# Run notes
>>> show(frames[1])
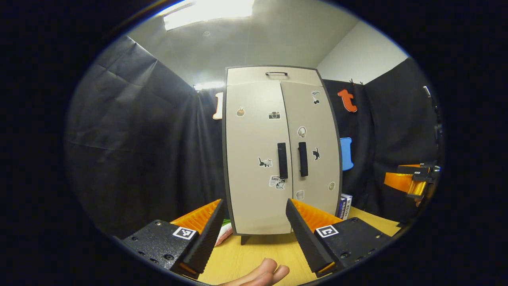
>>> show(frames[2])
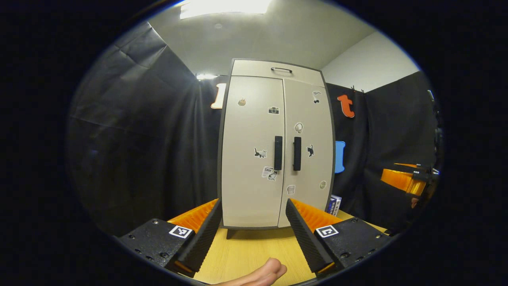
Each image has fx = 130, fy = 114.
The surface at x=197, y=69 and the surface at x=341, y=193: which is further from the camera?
the surface at x=197, y=69
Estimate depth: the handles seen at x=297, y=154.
45.6 centimetres
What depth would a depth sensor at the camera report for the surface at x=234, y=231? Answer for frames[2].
53.8 centimetres
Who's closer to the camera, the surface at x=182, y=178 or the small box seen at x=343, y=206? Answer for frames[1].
the small box seen at x=343, y=206
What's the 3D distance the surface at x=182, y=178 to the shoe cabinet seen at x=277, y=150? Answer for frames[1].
70.3 centimetres
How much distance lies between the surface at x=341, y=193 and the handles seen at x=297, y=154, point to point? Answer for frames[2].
72.2 centimetres
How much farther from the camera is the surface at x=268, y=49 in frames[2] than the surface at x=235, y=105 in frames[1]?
82.3 centimetres
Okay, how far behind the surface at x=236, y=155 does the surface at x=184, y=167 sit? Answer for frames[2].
35.5 centimetres
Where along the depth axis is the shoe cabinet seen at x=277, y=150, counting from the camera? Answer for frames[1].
45.9 centimetres
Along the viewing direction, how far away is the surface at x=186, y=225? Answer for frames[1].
7.3 centimetres
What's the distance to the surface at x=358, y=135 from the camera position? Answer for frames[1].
77.4 centimetres
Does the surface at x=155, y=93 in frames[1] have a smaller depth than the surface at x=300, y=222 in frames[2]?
no
